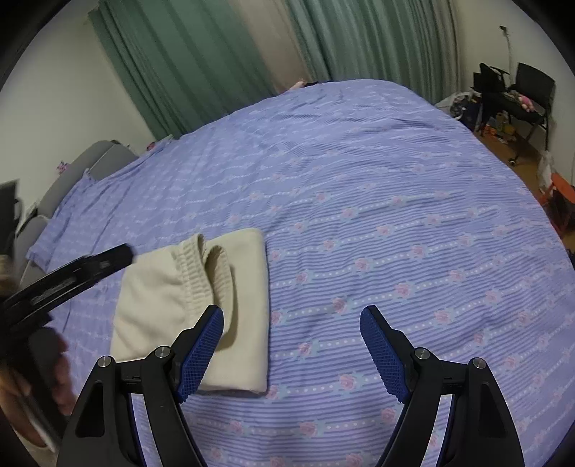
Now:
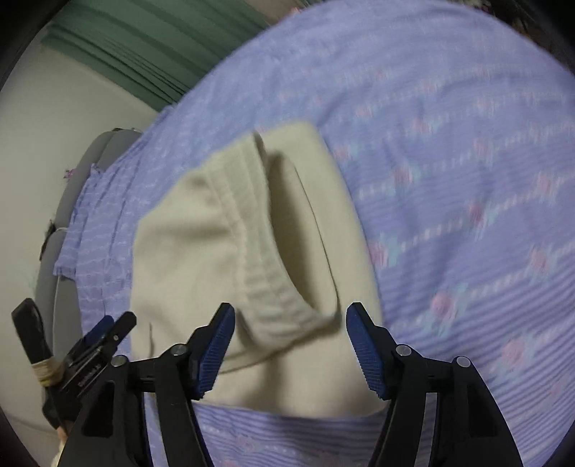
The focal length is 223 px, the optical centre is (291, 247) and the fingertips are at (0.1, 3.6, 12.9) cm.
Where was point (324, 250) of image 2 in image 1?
[239, 309]
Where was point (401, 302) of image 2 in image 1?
[281, 343]
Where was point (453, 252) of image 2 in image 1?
[318, 323]
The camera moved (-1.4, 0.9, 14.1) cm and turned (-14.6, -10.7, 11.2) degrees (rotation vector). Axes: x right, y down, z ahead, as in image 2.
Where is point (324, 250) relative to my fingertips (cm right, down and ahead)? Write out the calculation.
In image 1: (239, 309)
Lens distortion: too large to triangulate
Estimated depth ≈ 14.9 cm
Right of the camera = (x − centre x) × depth ÷ focal length = (324 − 291) × 14.9 ÷ 223 = 2.2 cm
Down from the camera = (y − centre y) × depth ÷ focal length = (250 − 247) × 14.9 ÷ 223 = 0.2 cm
From the fingertips = (right, down, depth) − fingertips = (2.2, 0.2, 14.9) − (0.1, 3.6, 12.9) = (2.1, -3.4, 2.0) cm
Between the fingers? no
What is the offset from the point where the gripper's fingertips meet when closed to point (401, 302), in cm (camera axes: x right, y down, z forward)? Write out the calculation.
In image 1: (281, 343)
Lens distortion: too large to triangulate
Estimated depth ≈ 12.3 cm
Right of the camera ≈ 6.9 cm
Down from the camera ≈ 3.4 cm
From the fingertips = (right, down, depth) − fingertips = (6.9, 3.4, 12.3) − (0.1, 3.6, 12.9) = (6.8, -0.2, -0.6) cm
Between the fingers? no
